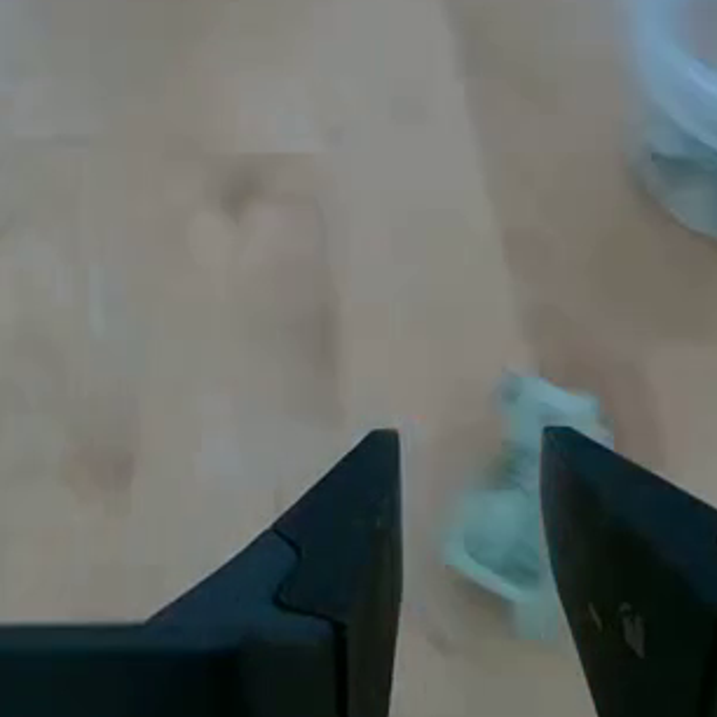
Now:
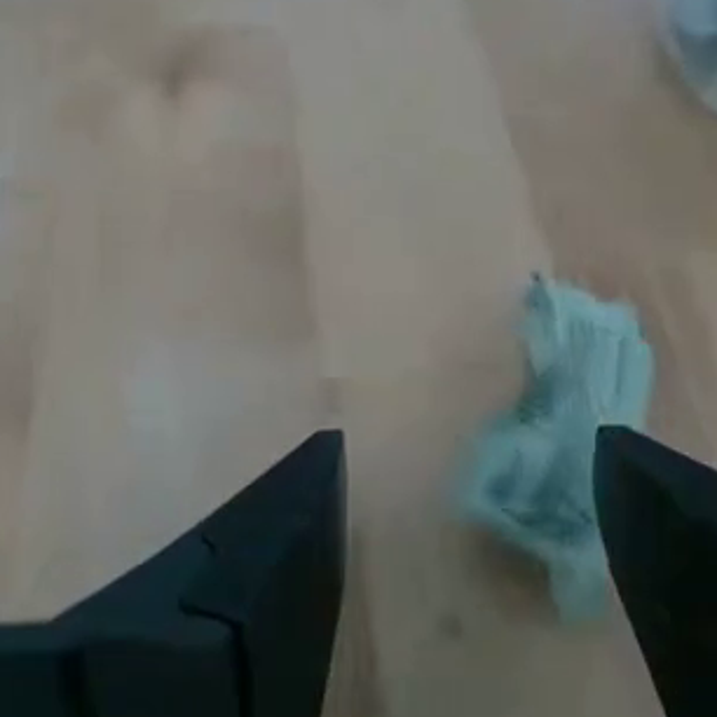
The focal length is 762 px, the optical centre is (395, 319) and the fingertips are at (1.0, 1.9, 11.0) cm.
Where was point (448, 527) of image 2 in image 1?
[434, 572]
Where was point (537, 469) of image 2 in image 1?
[507, 528]
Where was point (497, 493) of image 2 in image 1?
[473, 547]
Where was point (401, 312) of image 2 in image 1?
[408, 398]
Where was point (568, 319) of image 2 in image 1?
[540, 408]
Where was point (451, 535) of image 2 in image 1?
[437, 578]
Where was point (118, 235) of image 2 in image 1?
[192, 332]
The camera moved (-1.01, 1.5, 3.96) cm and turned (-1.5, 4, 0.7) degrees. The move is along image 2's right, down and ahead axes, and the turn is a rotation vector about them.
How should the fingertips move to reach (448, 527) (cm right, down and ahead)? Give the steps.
In image 1: (434, 572)
Lens distortion: small
With the camera's turn undone = (434, 572) rotated by (1.5, -4, -0.7) degrees = (384, 550)
Shift in x = 384 − 448 = -64 px
Pixels from centre = 384 − 395 = -11 px
Depth = (focal length × move right − pixels from centre × move ahead) / shift = (762 × (-1.01) − (-11) × 3.96) / (-64) = (-769.62 − (-43.56)) / (-64) = -726.06 / (-64) = 11.3 cm
Right of the camera = (x − centre x) × depth / focal length = (448 − 395) × 11.3 / 762 = 0.8 cm
Down from the camera = (y − centre y) × depth / focal length = (527 − 319) × 11.3 / 762 = 3.1 cm
From the fingertips = (right, down, depth) − fingertips = (0.8, 3.1, 11.3) − (1.0, 1.9, 11.0) = (-0.2, 1.2, 0.3) cm
If I closed now, would that point be between the fingertips? maybe
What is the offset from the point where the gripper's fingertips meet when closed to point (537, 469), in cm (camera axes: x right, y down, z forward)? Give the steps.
In image 1: (507, 528)
Lens distortion: small
With the camera's turn undone = (507, 528) rotated by (1.5, -4, -0.7) degrees = (455, 504)
Shift in x = 455 − 537 = -82 px
Pixels from centre = 455 − 395 = 60 px
Depth = (focal length × move right − pixels from centre × move ahead) / shift = (762 × (-1.01) − 60 × 3.96) / (-82) = (-769.62 − 237.6) / (-82) = -1007.22 / (-82) = 12.3 cm
Right of the camera = (x − centre x) × depth / focal length = (537 − 395) × 12.3 / 762 = 2.3 cm
Down from the camera = (y − centre y) × depth / focal length = (469 − 319) × 12.3 / 762 = 2.4 cm
From the fingertips = (right, down, depth) − fingertips = (2.3, 2.4, 12.3) − (1.0, 1.9, 11.0) = (1.3, 0.5, 1.3) cm
If I closed now, would that point be between the fingertips? maybe
